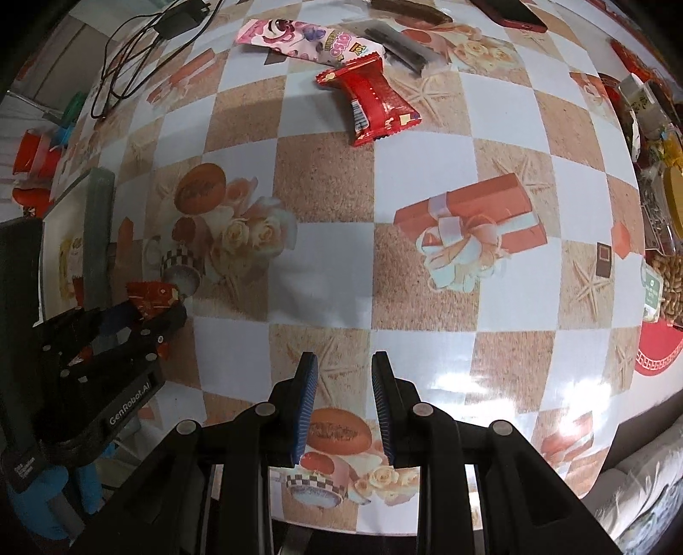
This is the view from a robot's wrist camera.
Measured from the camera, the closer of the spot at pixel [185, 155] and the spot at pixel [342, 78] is the spot at pixel [342, 78].
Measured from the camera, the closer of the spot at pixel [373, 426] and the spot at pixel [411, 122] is the spot at pixel [411, 122].
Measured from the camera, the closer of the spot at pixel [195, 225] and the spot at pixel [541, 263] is the spot at pixel [541, 263].
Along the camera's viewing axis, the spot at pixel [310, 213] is 204 millimetres out.
